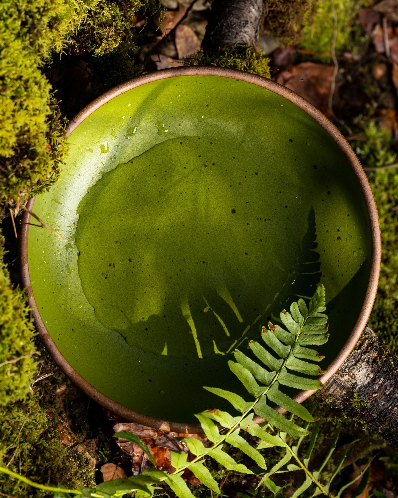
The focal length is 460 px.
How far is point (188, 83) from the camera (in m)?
0.35
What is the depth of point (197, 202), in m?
0.36
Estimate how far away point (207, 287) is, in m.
0.36
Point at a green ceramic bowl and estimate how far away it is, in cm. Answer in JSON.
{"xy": [196, 236], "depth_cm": 36.3}
